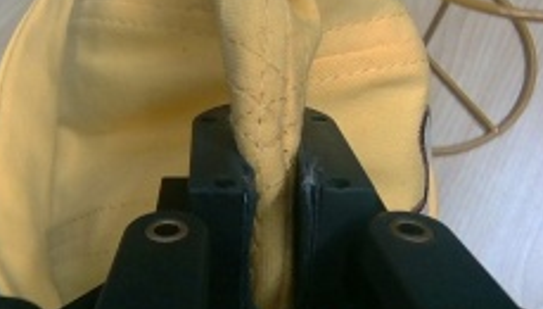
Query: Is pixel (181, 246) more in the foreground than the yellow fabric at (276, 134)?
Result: yes
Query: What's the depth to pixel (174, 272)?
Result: about 6.5cm
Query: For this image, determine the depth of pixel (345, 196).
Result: about 8.2cm
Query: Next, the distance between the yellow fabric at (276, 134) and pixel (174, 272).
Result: about 3.4cm
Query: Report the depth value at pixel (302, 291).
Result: about 8.6cm
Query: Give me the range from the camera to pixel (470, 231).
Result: about 35.9cm
